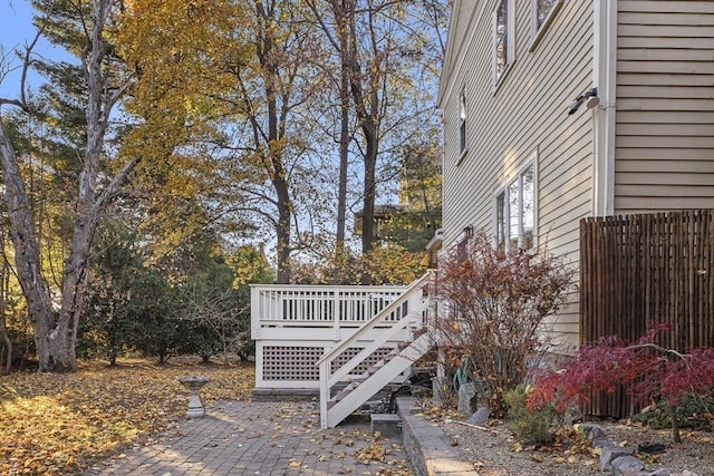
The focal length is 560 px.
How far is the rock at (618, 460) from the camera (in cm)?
336.1
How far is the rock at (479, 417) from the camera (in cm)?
530.3
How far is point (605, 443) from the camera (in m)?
3.762
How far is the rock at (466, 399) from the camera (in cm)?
587.9
